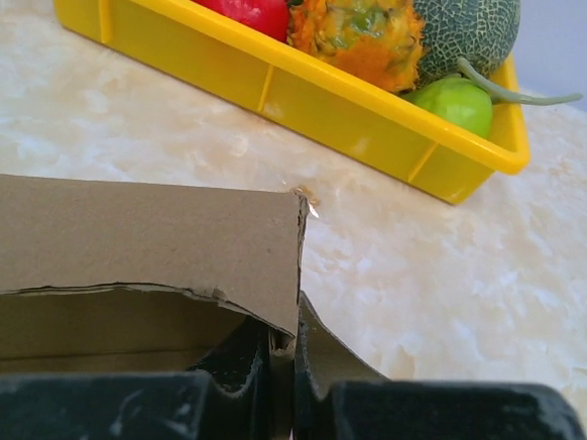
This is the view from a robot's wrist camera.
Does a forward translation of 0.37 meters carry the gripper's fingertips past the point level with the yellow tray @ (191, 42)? Yes
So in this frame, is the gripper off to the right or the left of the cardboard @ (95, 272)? right
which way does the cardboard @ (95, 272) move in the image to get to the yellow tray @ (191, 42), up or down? up
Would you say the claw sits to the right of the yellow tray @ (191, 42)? Yes
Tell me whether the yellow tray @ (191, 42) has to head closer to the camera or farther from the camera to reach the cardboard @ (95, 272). closer
